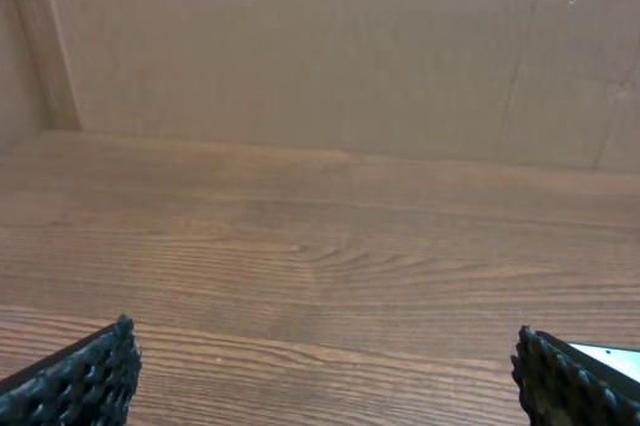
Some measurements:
- viewer distance to the phone: 11 inches.
- Up or down in image to aim the fingers at the phone: Down.
- the phone left-right relation to gripper: Right.
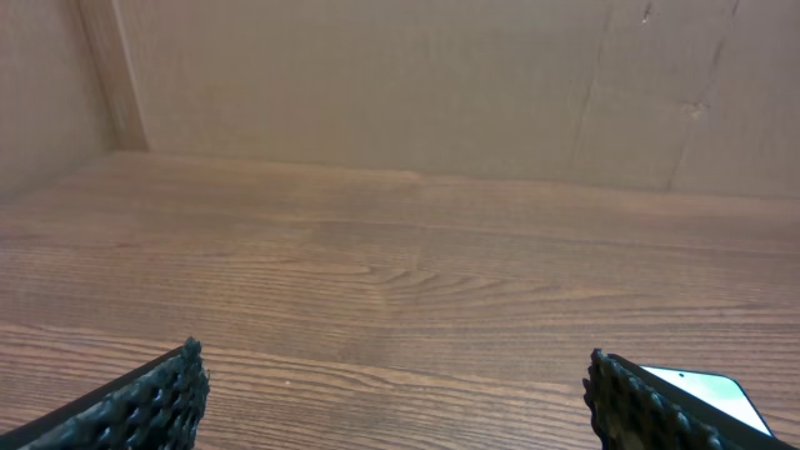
- viewer distance to the phone: 11 inches.
- Up or down in image to aim the fingers at the phone: Down.
- the phone left-right relation to gripper: Right.
